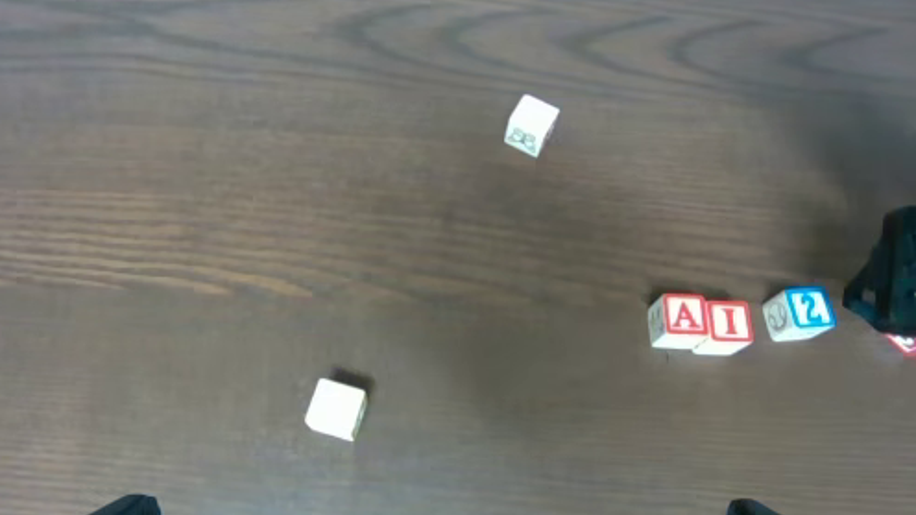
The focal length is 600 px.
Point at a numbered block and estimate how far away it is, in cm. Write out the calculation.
Location: (678, 327)
Endpoints: (649, 322), (706, 322)
Apparent span = 706 - 649 = 57 px
True span ≈ 3.7 cm
Distance = focal length * true span / apparent span = 600 * 3.7 / 57 = 38.9 cm
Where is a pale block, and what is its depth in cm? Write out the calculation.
Location: (342, 399)
Endpoints: (328, 435), (345, 384)
Apparent span = sqrt((345 - 328)^2 + (435 - 384)^2) = 54 px
True span ≈ 3.4 cm
Distance = focal length * true span / apparent span = 600 * 3.4 / 54 = 37.8 cm
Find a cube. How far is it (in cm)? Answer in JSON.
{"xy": [796, 312], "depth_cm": 41.2}
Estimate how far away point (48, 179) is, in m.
0.46
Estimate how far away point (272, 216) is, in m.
0.46
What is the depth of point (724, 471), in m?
0.41
